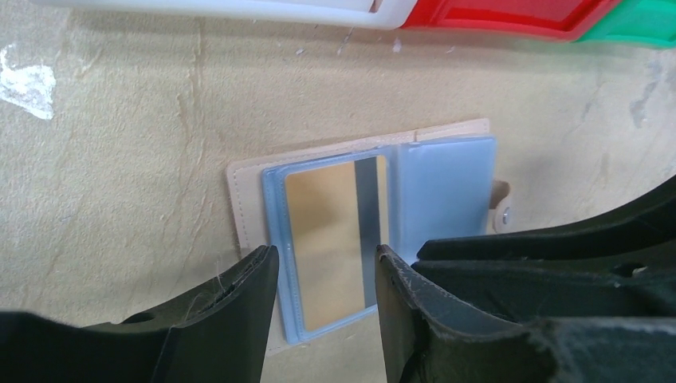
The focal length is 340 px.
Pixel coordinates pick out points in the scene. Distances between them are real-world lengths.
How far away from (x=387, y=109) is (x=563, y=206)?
19.6 centimetres

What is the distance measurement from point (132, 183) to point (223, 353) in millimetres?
88

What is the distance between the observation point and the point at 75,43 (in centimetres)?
11.5

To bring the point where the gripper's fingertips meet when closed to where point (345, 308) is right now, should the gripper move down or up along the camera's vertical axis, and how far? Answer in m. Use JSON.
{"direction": "down", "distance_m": 0.040}

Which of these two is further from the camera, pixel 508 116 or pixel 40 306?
pixel 508 116

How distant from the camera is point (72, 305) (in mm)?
133

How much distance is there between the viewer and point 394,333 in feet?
0.307

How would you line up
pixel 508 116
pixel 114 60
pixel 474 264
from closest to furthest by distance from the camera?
pixel 114 60, pixel 474 264, pixel 508 116

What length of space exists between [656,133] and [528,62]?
0.214 meters

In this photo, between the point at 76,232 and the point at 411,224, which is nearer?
the point at 76,232

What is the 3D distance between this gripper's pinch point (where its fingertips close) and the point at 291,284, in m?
0.040

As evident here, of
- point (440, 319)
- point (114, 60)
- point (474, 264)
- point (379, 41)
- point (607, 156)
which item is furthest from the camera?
point (607, 156)

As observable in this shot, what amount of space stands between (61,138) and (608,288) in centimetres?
19.7

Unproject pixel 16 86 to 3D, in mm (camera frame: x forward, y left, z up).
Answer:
(111, 107, 35)

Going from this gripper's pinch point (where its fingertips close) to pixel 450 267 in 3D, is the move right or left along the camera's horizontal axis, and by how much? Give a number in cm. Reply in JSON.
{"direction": "right", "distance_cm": 5.4}

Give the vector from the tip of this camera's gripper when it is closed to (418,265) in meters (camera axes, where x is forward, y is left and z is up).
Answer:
(0.010, -0.042, -0.008)

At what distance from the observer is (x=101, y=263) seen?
0.135 meters

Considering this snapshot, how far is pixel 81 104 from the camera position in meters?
0.120

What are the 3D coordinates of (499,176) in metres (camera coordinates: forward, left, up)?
(0.235, -0.108, 0.012)

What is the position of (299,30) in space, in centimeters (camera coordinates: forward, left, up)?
(15.0, 1.9, 7.2)

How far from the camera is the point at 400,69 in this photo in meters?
0.178

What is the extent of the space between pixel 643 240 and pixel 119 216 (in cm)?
21.2

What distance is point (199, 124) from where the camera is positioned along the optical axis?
14.0 centimetres

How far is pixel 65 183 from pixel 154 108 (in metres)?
0.041

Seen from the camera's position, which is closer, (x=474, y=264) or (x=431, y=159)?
(x=474, y=264)

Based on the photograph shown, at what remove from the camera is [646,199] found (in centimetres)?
14.8

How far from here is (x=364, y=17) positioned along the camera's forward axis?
12.9 cm
